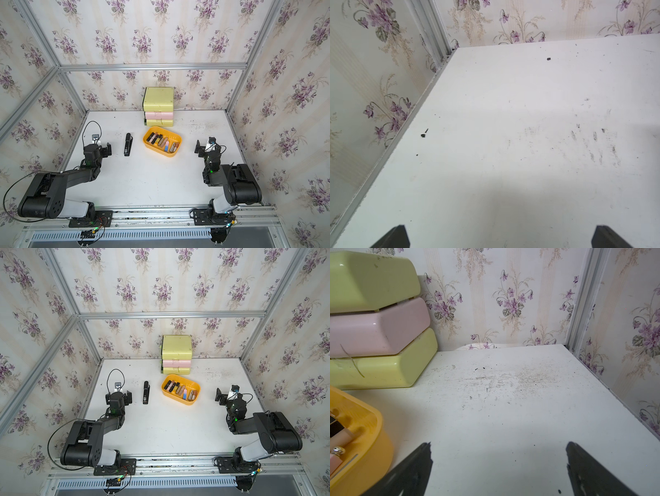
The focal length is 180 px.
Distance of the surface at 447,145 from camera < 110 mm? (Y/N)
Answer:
N
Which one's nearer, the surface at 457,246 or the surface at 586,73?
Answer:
Looking at the surface at 457,246 and the surface at 586,73, what sits nearer the lens is the surface at 457,246.
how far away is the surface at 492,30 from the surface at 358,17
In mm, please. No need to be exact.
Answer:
Measured in 3D, the distance from the surface at 358,17 to the surface at 492,30 is 242 mm.
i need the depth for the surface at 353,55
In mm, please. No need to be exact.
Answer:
The camera's distance to the surface at 353,55 comes out to 301 mm.
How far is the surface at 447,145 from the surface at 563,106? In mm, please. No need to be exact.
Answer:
A string stretched from the surface at 447,145 to the surface at 563,106 would measure 175 mm.
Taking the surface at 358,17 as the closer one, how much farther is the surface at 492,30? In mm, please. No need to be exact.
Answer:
Taking the surface at 358,17 as the reference, the surface at 492,30 is farther away by 114 mm.
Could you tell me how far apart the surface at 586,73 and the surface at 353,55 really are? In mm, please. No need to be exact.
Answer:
A straight line from the surface at 586,73 to the surface at 353,55 would be 368 mm long.
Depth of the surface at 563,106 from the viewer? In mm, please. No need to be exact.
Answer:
Along the camera's viewing axis, the surface at 563,106 is 263 mm out.
